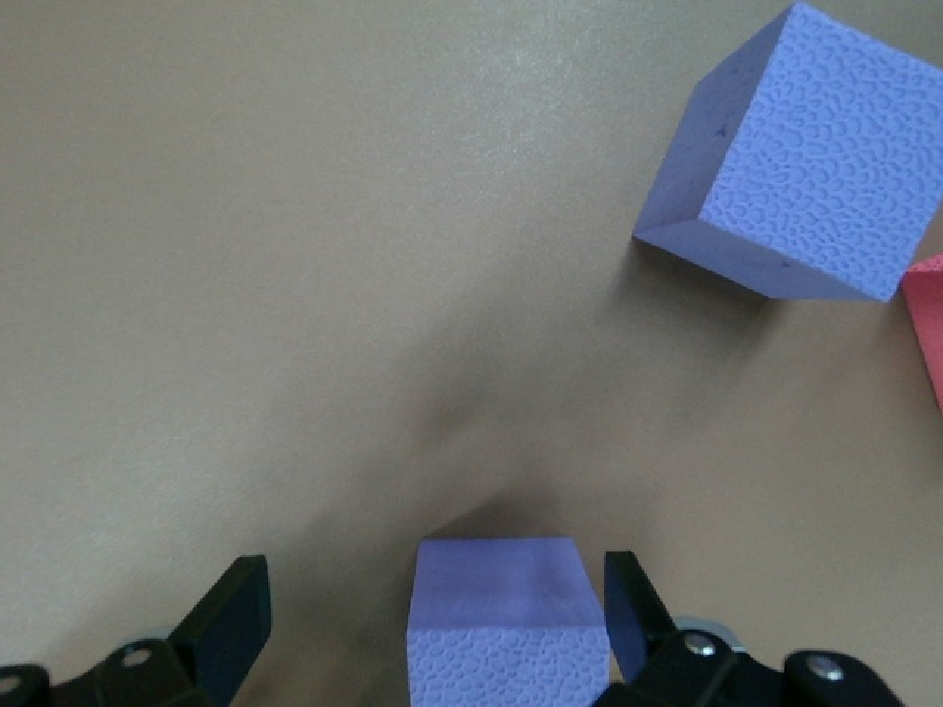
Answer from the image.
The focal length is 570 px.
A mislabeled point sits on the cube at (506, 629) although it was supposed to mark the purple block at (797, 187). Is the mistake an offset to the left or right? left
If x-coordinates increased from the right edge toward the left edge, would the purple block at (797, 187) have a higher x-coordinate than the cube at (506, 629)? no
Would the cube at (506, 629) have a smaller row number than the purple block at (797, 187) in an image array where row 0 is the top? no
